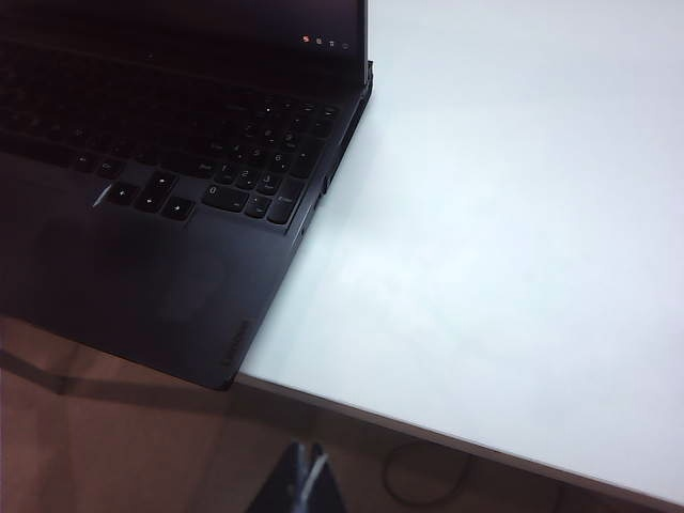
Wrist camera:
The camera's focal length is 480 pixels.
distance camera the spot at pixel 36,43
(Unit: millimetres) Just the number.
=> 408
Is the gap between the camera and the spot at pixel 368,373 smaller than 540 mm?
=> yep
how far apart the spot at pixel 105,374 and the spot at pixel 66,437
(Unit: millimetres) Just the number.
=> 138
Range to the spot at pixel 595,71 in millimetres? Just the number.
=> 381
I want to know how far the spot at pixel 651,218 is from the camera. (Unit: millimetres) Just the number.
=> 311
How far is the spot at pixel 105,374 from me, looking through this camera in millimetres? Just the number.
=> 1055
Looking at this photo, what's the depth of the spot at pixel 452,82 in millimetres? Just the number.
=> 385
